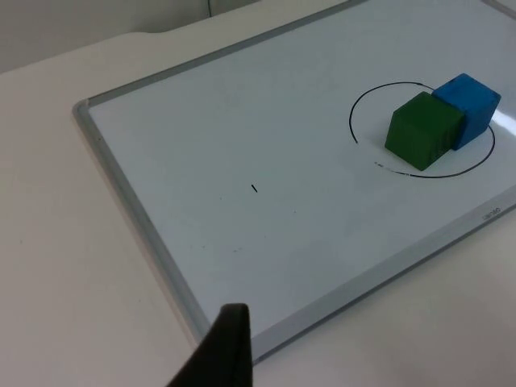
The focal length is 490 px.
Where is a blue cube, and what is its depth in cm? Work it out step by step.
Position in the image: (464, 93)
Opposite edges: (450, 80), (482, 132)
Apparent size = √((482 − 450)² + (132 − 80)²) = 61 px
Physical size ≈ 6.4 cm
Depth = focal length × physical size / apparent size = 490 × 6.4 / 61 = 51.4 cm
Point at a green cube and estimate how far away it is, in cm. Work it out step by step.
Position in the image: (425, 125)
Opposite edges: (403, 159), (441, 101)
Apparent size = √((441 − 403)² + (159 − 101)²) = 69 px
Physical size ≈ 6.8 cm
Depth = focal length × physical size / apparent size = 490 × 6.8 / 69 = 48.3 cm
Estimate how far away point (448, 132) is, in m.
0.491
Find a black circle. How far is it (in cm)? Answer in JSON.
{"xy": [393, 84], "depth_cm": 60.3}
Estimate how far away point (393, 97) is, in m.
0.587
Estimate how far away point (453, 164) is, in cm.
51.5
